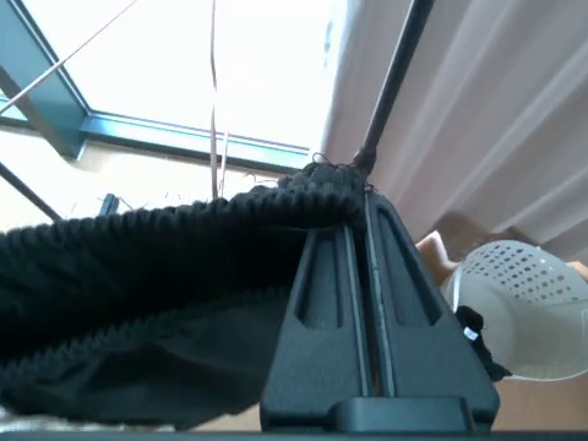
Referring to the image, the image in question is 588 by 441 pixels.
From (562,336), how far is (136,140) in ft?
5.116

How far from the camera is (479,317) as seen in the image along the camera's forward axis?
96.9cm

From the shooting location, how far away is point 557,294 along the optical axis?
107.5 centimetres

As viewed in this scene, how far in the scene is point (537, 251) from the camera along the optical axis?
106.0 centimetres

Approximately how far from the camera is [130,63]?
1.296 m

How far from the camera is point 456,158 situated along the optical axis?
32.69 inches

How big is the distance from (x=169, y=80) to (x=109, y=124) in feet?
1.203

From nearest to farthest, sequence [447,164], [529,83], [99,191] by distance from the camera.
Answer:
1. [529,83]
2. [447,164]
3. [99,191]

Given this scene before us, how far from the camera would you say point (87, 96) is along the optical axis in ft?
4.889

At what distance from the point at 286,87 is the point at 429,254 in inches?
29.33

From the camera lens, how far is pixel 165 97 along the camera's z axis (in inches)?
56.07

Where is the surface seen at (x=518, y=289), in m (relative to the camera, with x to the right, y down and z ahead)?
(0.700, 0.215, 1.178)

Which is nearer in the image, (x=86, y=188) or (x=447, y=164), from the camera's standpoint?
(x=447, y=164)

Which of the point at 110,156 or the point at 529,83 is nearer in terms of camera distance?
the point at 529,83

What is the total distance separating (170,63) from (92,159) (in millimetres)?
531

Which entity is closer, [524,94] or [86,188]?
[524,94]

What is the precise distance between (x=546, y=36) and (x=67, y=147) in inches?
59.70

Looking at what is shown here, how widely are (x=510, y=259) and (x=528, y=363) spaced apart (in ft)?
1.065

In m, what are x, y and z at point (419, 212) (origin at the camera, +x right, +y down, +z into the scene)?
(0.358, -0.023, 1.102)

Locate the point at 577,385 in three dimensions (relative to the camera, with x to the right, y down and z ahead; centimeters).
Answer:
(94.5, 55.0, 123.8)

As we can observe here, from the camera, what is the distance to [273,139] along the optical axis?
151.1cm

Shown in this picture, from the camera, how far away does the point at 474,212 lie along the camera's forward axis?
103.0 cm

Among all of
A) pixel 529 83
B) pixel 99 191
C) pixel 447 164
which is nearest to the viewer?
pixel 529 83
